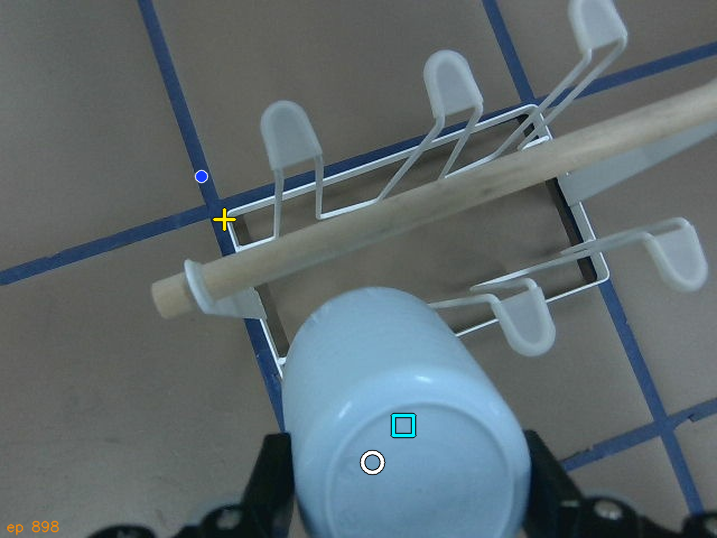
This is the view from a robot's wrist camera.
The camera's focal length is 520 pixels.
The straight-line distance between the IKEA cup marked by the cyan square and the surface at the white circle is 12 mm.
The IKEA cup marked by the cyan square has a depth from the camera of 129 mm.
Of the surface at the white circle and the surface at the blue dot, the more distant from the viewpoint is the surface at the blue dot.
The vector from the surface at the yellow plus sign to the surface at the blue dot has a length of 34 mm.
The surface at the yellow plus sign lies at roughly 351 mm from the camera.
